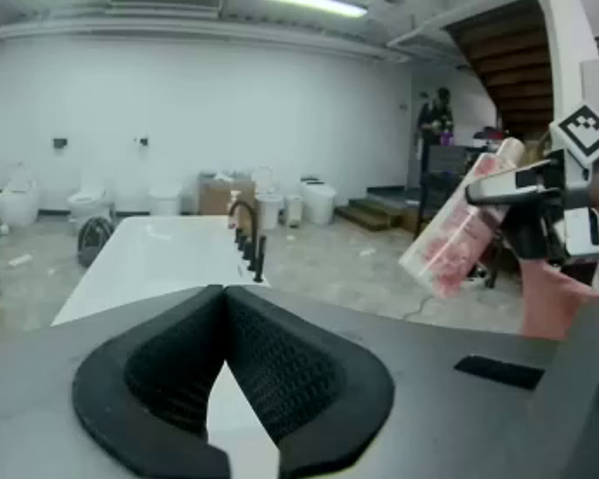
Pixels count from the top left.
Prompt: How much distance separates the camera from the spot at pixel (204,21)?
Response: about 2.18 m

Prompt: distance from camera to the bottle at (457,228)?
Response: about 0.32 m

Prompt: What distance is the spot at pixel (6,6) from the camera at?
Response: about 0.98 m

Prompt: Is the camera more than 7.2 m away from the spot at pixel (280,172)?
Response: no

